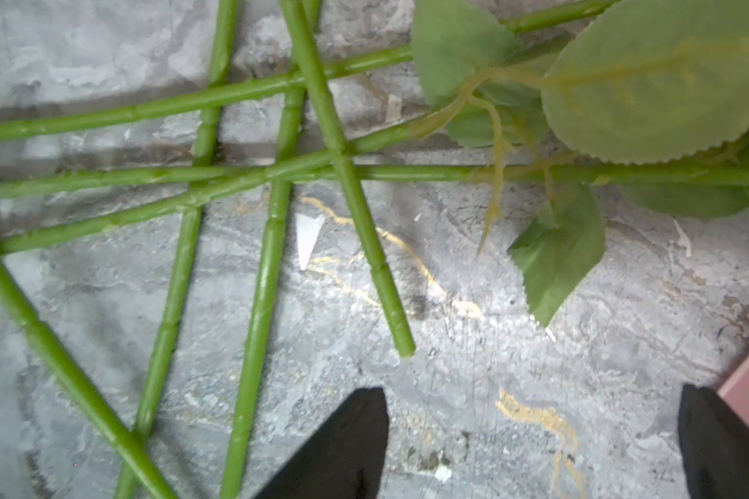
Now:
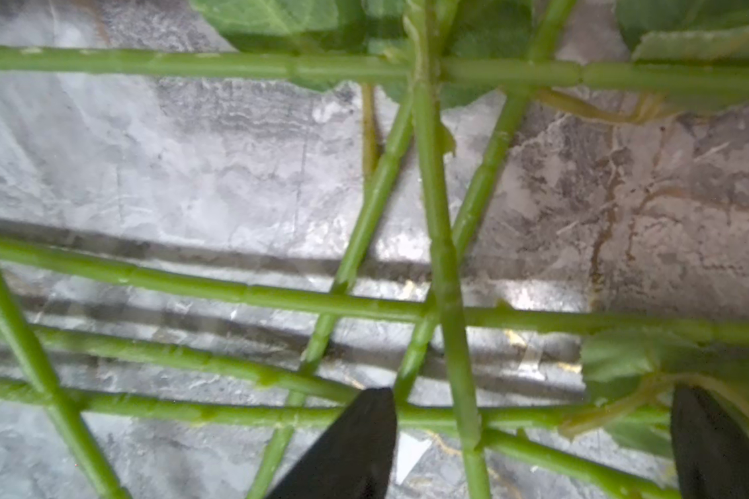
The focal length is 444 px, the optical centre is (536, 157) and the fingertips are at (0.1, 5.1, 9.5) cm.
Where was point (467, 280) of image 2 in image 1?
[323, 40]
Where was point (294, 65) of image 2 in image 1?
out of view
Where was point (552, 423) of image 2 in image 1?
[404, 132]
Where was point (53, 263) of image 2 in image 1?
out of view
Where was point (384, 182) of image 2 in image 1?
out of view
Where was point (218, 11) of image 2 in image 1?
out of view
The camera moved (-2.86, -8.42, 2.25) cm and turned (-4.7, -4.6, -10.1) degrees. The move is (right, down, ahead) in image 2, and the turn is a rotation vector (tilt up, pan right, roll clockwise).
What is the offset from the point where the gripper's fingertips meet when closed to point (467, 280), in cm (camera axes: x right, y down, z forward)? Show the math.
Match in image 1: (323, 40)
Lens distortion: small
Without the rotation = (323, 40) rotated by (4.7, 4.6, 10.1) degrees = (386, -28)
Shift in y = -28 - 280 = -308 px
Pixels from centre = -28 - 157 = -185 px
Depth = (focal length * move down - pixels from centre * move ahead) / shift = (444 * (-8.42) - (-185) * 2.25) / (-308) = (-3738.48 - (-416.25)) / (-308) = -3322.23 / (-308) = 10.8 cm
Right of the camera ~ -1.7 cm
Down from the camera ~ 2.8 cm
Offset = (right, down, depth) - fingertips = (-1.7, 2.8, 10.8) - (0.1, 5.1, 9.5) = (-1.8, -2.3, 1.3) cm
Between the fingers? no
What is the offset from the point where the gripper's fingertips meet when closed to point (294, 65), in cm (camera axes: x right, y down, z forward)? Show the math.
Match in image 1: out of view, so can't triangulate
Depth ~ 9.2 cm
Right of the camera = (x - centre x) * depth / focal length = (294 - 536) * 9.2 / 444 = -5.0 cm
Down from the camera = (y - centre y) * depth / focal length = (65 - 157) * 9.2 / 444 = -1.9 cm
Offset = (right, down, depth) - fingertips = (-5.0, -1.9, 9.2) - (0.1, 5.1, 9.5) = (-5.1, -7.0, -0.3) cm
Between the fingers? no
